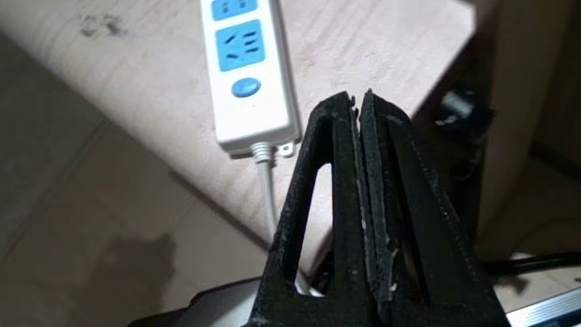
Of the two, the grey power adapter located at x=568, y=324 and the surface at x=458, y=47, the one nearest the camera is the surface at x=458, y=47.
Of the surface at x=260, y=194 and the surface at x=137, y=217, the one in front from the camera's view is the surface at x=260, y=194.
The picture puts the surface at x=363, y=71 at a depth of 0.407 m.
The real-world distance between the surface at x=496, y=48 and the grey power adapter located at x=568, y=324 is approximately 0.724 m.
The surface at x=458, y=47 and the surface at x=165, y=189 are 0.992 m apart.
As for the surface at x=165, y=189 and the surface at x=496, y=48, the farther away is the surface at x=165, y=189.
